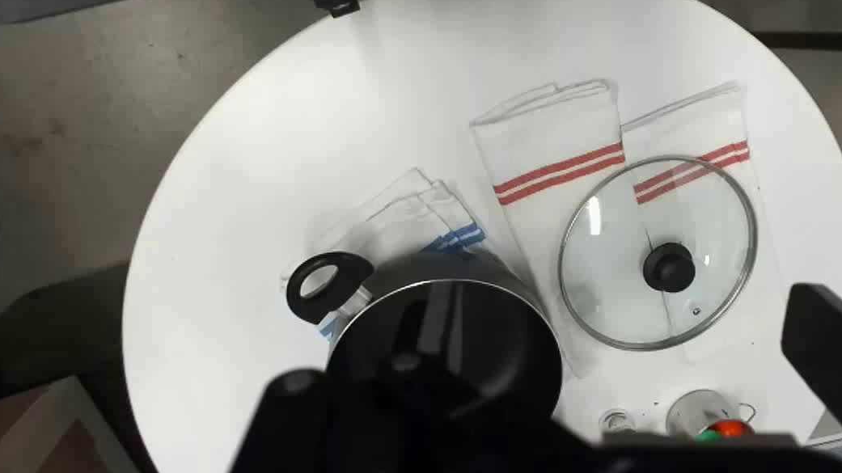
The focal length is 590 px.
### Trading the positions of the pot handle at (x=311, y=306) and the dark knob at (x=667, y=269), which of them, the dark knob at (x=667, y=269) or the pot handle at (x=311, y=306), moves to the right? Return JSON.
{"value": "the pot handle"}

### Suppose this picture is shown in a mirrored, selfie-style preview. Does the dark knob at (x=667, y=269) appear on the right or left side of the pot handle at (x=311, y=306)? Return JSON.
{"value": "left"}

